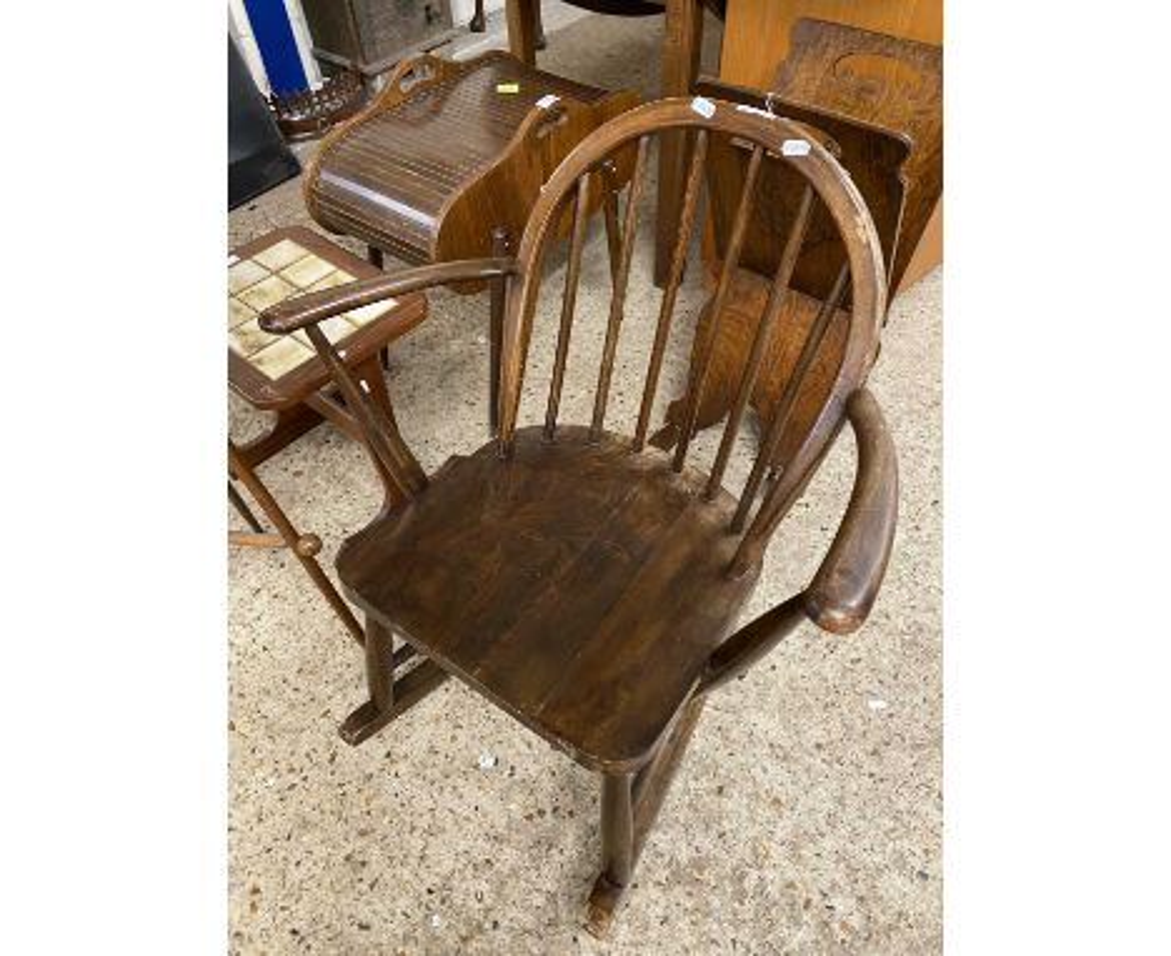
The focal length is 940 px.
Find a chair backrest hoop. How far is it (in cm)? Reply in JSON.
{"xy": [764, 138], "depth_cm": 93.4}
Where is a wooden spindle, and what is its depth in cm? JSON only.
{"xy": [716, 309], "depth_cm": 102.9}
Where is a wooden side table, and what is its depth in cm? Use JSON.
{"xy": [299, 374], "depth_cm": 130.0}
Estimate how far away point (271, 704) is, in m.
1.389
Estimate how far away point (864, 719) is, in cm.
135.5
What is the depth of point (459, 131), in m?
1.727
